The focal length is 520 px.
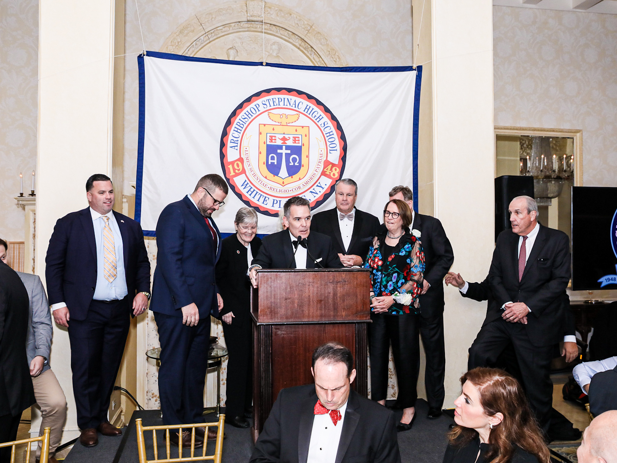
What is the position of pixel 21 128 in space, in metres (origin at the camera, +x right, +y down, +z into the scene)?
(-3.14, -1.12, 5.75)

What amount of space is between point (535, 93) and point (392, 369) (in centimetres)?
396

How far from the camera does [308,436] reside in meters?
2.19

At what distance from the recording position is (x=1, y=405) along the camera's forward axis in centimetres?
254

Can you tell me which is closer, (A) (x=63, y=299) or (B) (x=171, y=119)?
(A) (x=63, y=299)

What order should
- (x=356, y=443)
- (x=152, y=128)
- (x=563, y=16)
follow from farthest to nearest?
1. (x=563, y=16)
2. (x=152, y=128)
3. (x=356, y=443)

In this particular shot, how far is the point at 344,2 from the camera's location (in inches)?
223

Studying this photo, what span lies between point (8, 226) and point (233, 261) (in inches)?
125

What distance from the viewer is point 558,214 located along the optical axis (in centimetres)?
736

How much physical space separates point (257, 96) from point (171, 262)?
1767 millimetres

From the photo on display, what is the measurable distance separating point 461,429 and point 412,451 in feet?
5.05

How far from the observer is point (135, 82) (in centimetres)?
518

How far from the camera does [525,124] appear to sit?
6.53m

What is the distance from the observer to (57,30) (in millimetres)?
3966

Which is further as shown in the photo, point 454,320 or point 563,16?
point 563,16

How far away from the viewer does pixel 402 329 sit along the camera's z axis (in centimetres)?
377

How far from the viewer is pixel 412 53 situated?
5.75 m

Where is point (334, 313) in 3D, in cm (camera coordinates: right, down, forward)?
(15, 46, 296)

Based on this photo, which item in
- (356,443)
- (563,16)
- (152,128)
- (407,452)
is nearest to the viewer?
(356,443)

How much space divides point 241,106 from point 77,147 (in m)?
1.32

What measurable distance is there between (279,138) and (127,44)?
1999mm

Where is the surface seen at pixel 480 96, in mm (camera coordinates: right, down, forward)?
(1496, -1174, 4555)

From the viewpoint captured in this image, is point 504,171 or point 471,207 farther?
point 504,171
